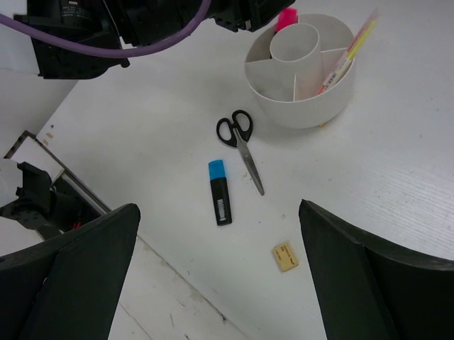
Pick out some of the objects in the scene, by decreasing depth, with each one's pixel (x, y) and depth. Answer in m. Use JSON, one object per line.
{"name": "black scissors", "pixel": [240, 137], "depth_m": 0.466}
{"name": "black highlighter with blue cap", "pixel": [218, 183], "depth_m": 0.437}
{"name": "beige eraser", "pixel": [283, 253], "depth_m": 0.370}
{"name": "white desk organizer", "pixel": [285, 71], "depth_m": 0.360}
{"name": "yellow and pink pen", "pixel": [343, 64], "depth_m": 0.341}

